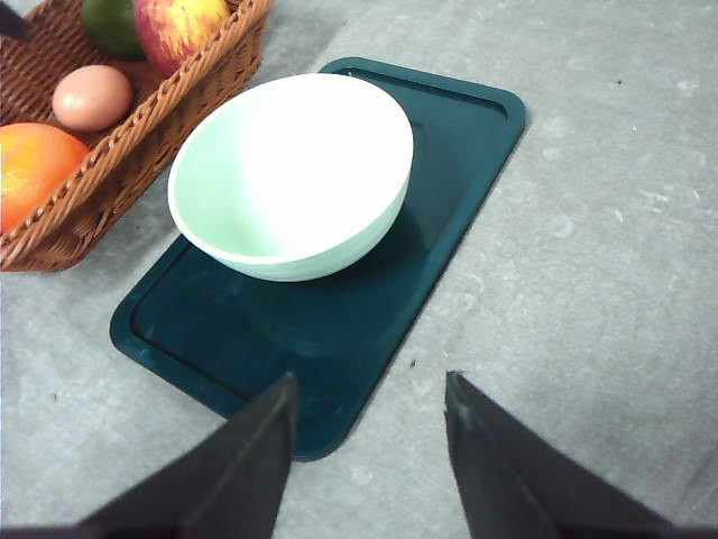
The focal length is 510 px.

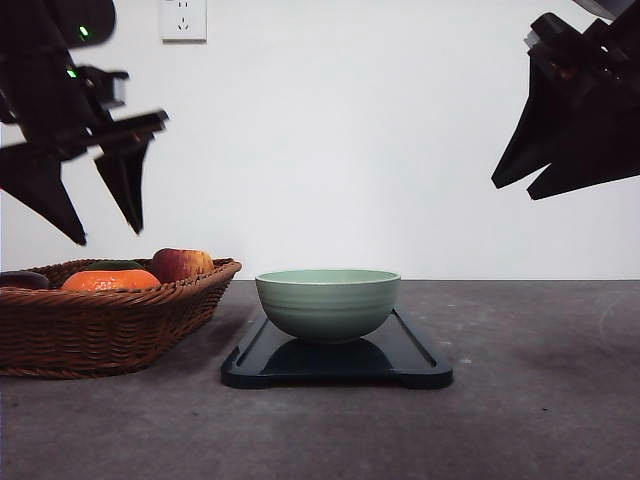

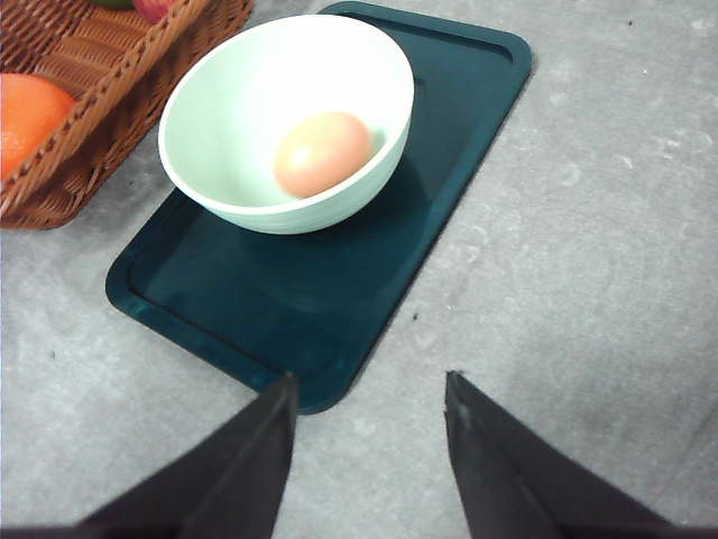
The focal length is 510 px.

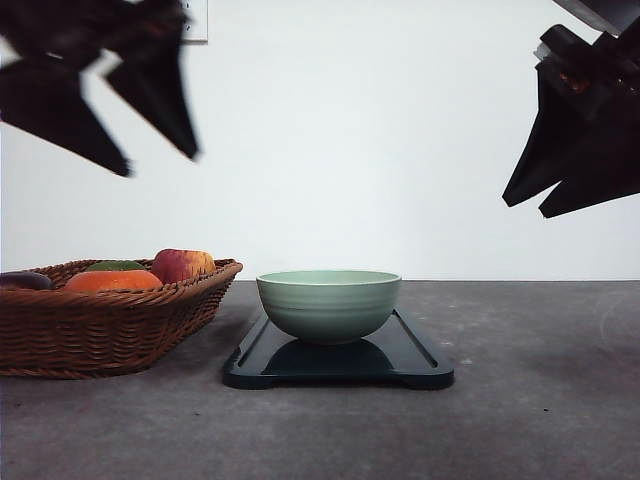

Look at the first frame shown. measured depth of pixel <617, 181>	30.1 cm
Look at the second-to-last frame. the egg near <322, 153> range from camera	26.2 cm
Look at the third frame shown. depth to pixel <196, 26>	34.2 cm
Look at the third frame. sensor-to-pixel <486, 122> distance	29.9 cm
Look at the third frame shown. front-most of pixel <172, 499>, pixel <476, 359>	Pixel <172, 499>
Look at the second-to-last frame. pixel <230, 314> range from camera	27.4 cm
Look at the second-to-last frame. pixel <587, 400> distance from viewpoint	22.7 cm
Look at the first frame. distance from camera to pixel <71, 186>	28.8 cm
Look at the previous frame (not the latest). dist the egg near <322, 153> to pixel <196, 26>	15.9 cm
